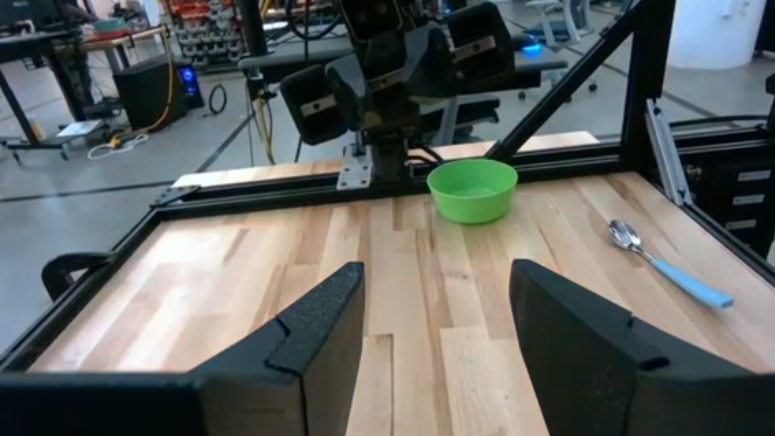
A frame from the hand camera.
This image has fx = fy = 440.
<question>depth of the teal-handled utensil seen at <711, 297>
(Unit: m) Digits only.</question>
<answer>0.394</answer>
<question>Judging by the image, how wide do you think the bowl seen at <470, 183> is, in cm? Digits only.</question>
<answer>11.2</answer>
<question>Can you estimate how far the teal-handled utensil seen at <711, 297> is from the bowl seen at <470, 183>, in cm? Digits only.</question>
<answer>32.1</answer>
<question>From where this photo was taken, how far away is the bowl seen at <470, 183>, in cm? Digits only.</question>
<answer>63.8</answer>
